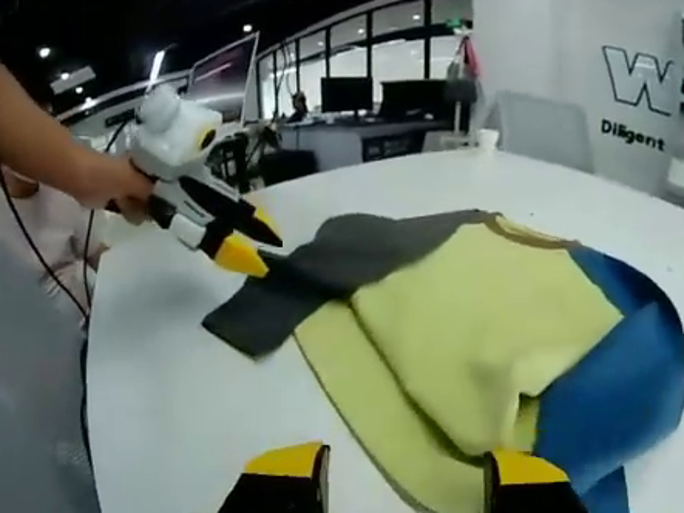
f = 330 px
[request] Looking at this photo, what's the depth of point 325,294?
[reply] In this image, the depth of point 325,294 is roughly 0.277 meters.
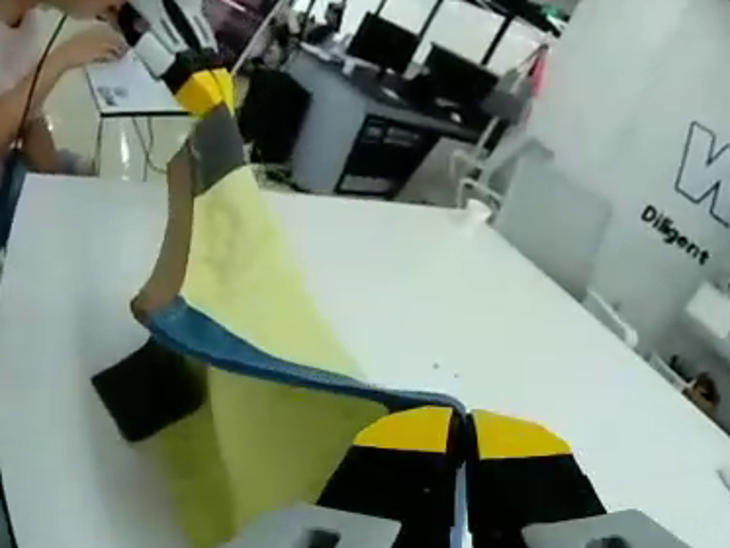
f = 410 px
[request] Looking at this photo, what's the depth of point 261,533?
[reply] In this image, the depth of point 261,533 is roughly 0.061 meters.
